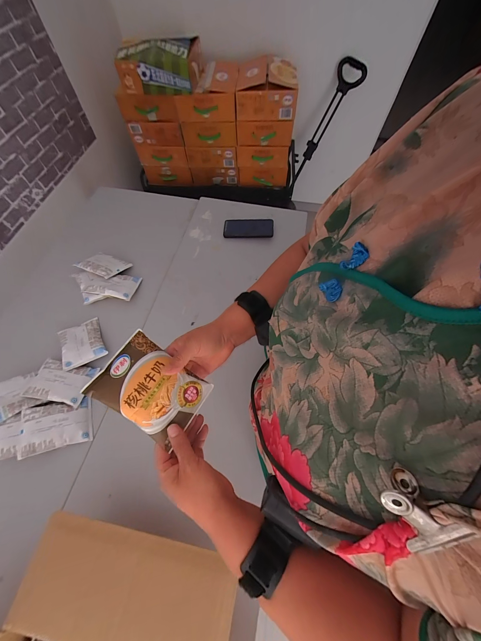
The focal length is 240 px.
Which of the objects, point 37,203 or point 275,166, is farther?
point 275,166

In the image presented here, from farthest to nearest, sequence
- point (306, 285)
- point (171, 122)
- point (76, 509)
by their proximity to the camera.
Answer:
point (171, 122) → point (76, 509) → point (306, 285)

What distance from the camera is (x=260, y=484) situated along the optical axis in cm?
60.7

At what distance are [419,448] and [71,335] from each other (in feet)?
2.371

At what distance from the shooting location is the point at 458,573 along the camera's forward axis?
12.3 cm

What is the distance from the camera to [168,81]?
102.7cm

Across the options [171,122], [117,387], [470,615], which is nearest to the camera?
[470,615]

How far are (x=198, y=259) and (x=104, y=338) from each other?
1.145 ft

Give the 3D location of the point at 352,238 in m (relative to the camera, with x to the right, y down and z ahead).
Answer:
(0.103, -0.075, 0.224)

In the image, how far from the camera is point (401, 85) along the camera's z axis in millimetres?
1545

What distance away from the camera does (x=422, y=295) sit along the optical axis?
155mm

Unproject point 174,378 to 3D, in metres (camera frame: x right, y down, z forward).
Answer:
(-0.088, 0.078, 0.329)

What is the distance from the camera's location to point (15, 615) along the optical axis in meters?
0.335

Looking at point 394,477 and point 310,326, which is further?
point 310,326

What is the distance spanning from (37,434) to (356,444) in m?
0.617

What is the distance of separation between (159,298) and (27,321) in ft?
2.095

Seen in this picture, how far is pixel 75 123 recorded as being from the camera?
1.137 m

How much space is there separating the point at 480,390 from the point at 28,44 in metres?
1.578

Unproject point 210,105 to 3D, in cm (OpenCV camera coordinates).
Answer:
(-12.9, -92.8, 105.7)

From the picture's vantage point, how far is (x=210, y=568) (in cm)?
35.9

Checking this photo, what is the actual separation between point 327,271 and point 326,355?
8.2 centimetres

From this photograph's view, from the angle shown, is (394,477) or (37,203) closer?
(394,477)

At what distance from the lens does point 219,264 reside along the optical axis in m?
0.748
